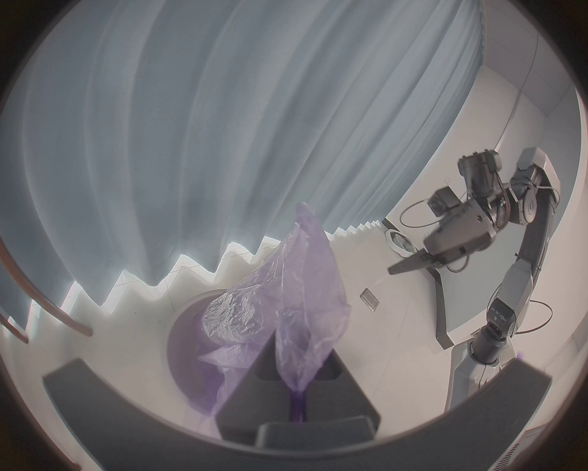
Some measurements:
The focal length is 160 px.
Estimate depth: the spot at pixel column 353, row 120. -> 425 millimeters
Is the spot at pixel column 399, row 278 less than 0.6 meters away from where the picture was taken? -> No
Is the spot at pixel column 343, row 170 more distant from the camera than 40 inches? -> No
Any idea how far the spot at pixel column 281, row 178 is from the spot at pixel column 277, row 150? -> 83 millimeters
